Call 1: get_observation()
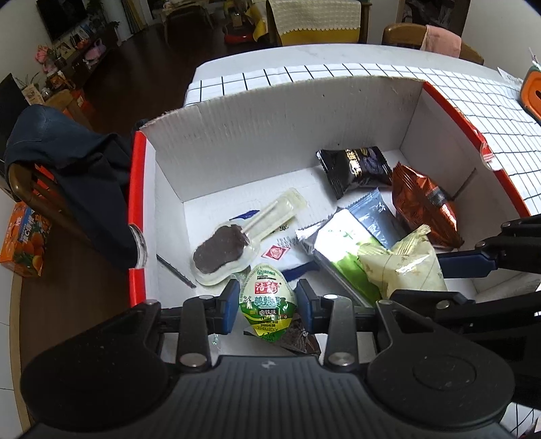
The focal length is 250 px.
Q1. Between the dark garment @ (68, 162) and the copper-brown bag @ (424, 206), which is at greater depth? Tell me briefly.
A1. The dark garment is further.

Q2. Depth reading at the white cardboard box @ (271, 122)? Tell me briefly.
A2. Its depth is about 21.5 cm.

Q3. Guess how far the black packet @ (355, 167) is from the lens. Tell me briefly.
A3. 23.6 cm from the camera.

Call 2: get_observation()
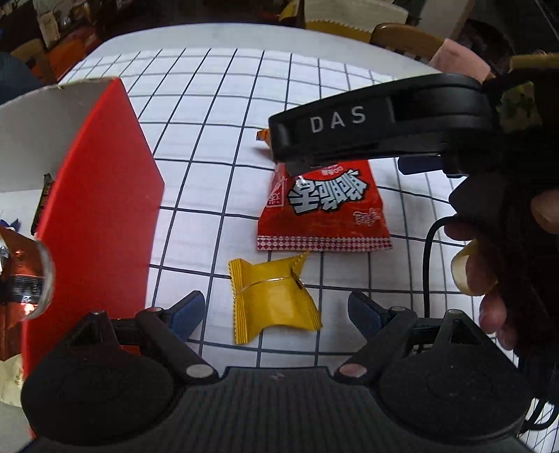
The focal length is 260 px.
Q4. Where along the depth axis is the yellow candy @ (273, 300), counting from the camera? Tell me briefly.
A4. About 16.7 cm.

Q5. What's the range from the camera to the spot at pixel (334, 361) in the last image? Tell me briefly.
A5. Depth: 16.2 cm.

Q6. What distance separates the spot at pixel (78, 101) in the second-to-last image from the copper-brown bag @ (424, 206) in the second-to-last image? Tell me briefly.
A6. Looks like 240.3 cm.

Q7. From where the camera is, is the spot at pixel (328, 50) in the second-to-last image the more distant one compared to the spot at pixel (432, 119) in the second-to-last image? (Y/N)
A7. Y

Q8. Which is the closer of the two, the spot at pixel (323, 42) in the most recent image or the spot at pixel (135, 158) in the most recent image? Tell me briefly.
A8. The spot at pixel (135, 158) in the most recent image is closer to the camera.

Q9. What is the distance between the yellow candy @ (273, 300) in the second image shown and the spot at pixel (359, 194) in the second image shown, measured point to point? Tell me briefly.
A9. Roughly 9.8 cm in a straight line.

